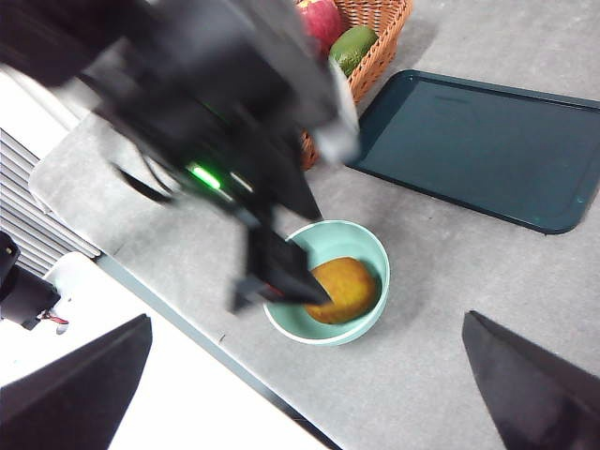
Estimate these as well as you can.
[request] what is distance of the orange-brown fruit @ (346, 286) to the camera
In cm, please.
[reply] 37.6 centimetres
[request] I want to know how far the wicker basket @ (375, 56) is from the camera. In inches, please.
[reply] 19.9 inches
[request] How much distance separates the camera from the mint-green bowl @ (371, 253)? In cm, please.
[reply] 40.0 centimetres
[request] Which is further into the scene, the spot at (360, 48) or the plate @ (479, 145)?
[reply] the spot at (360, 48)
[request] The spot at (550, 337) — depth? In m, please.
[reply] 0.339 metres
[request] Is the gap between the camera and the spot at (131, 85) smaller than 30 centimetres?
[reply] yes
